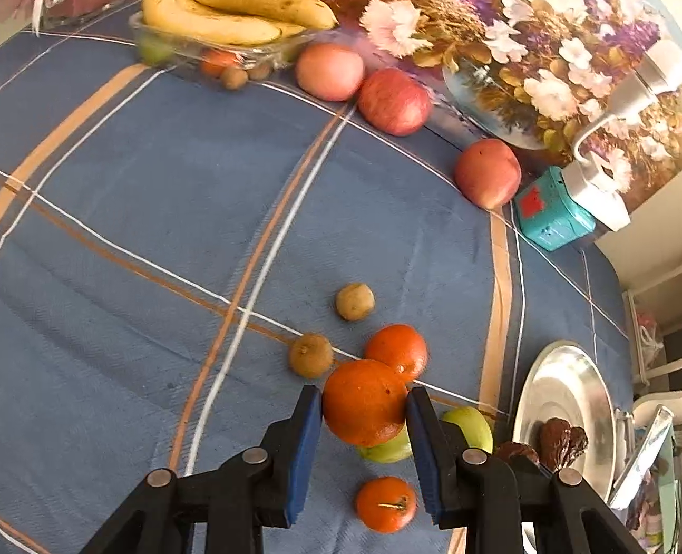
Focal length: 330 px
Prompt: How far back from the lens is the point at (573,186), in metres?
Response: 0.29 metres

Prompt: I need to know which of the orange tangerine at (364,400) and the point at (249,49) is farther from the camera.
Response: the point at (249,49)

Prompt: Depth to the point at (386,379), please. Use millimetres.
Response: 115 millimetres

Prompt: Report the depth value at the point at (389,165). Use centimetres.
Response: 29 centimetres

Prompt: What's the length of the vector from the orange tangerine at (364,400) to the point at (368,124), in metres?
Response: 0.29 metres

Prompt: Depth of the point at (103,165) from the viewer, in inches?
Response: 7 inches

